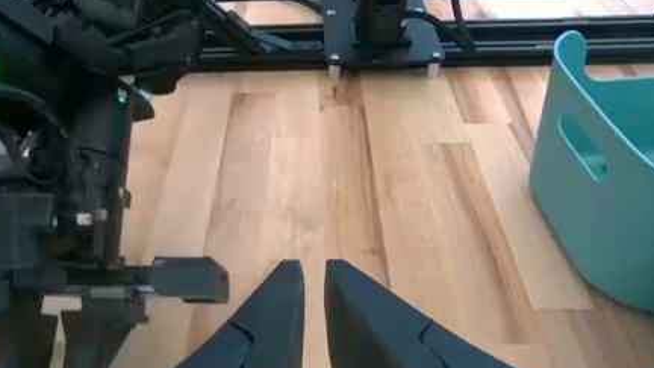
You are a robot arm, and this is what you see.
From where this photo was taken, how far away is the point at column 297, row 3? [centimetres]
67.6 centimetres.
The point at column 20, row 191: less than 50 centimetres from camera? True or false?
True
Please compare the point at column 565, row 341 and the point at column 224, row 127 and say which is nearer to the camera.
It looks like the point at column 565, row 341 is nearer.
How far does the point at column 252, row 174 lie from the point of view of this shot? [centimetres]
Approximately 43.5 centimetres.
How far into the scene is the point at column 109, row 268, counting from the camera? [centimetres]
It's 25.3 centimetres away.
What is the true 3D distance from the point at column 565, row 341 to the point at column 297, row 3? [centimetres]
I'd say 52.7 centimetres.
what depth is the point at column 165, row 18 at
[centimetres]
The depth is 26.7 centimetres.
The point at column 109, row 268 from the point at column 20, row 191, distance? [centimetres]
Around 6.6 centimetres, point to point.
